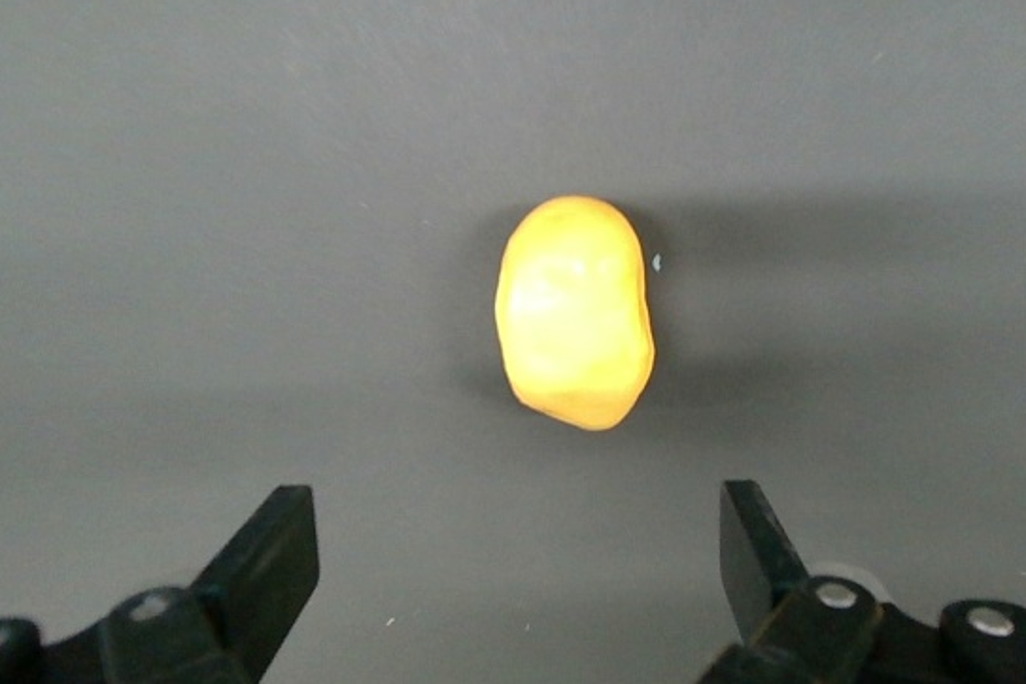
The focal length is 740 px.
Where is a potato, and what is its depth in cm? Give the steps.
Position in the image: (575, 312)
Endpoints: (559, 197), (586, 430)
Size in pixels = sqrt((586 - 559)^2 + (430 - 197)^2) = 235 px
Real size ≈ 9.0 cm
Depth = focal length * real size / size in pixels = 740 * 9.0 / 235 = 28.3 cm
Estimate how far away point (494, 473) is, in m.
0.34
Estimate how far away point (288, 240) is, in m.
0.31
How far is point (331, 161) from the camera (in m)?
0.30
